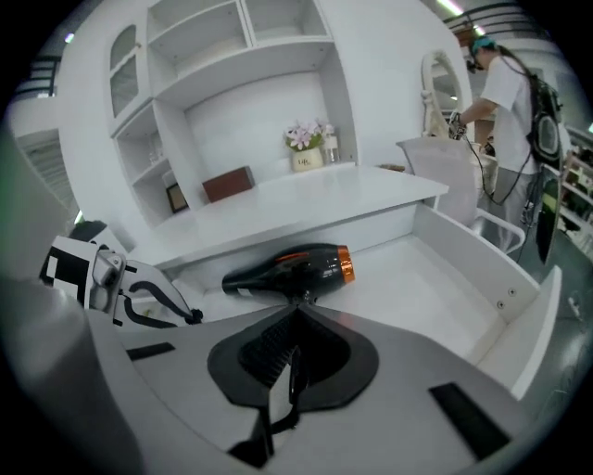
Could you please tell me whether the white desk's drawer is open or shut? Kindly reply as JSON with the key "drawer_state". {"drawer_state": "open"}
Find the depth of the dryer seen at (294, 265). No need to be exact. 7 in
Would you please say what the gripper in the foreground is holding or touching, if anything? A black and orange hair dryer
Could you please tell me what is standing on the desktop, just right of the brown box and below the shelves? It is a pot of pink and purple flowers.
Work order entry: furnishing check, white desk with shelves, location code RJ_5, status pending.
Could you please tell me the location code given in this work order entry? The location code given is RJ_5.
